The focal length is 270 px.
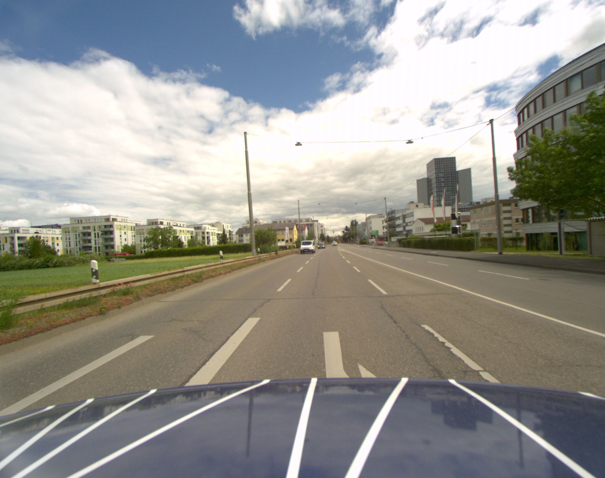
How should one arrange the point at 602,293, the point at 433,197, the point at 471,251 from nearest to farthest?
1. the point at 602,293
2. the point at 471,251
3. the point at 433,197

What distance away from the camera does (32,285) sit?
26187mm

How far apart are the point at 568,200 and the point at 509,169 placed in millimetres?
3819

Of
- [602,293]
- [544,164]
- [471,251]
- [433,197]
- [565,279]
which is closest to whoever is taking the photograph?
[602,293]

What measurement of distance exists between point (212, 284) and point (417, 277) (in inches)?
349

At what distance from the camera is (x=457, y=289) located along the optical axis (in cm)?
849

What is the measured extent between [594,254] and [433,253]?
11374mm

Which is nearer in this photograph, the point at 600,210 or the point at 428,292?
the point at 428,292

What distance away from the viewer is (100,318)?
19.4ft

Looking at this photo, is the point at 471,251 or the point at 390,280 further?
the point at 471,251

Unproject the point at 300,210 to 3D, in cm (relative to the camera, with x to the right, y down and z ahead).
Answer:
(-26, -582, 5575)

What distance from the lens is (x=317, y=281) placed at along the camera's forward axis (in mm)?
11502

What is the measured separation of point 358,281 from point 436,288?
3.00m

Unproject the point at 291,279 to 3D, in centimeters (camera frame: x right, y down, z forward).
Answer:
(-45, 188, 1249)

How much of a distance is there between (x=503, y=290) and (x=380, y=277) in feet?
15.4

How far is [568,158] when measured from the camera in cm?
1265

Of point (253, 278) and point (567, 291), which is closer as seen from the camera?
point (567, 291)

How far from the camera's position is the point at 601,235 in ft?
50.8

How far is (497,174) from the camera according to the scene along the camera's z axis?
19.2 m

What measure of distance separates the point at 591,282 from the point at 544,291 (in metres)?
2.94

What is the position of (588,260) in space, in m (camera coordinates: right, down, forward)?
(15.86, 1.16, 14.02)

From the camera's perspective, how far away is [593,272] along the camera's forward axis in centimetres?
1010

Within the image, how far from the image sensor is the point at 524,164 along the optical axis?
16292mm
